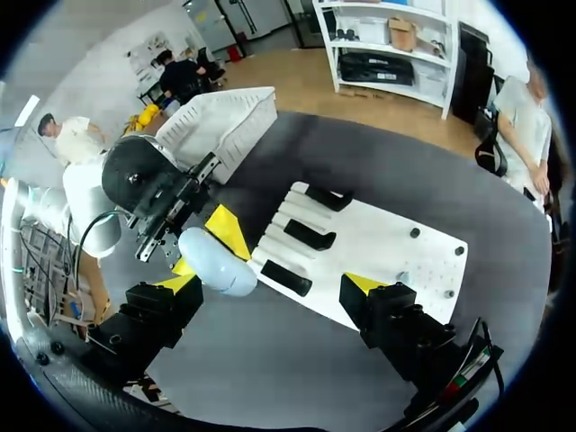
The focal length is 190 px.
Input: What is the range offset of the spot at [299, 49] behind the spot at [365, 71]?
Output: 1.416 m
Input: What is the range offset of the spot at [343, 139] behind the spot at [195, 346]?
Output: 0.101 m
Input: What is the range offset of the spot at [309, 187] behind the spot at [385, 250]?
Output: 0.050 m
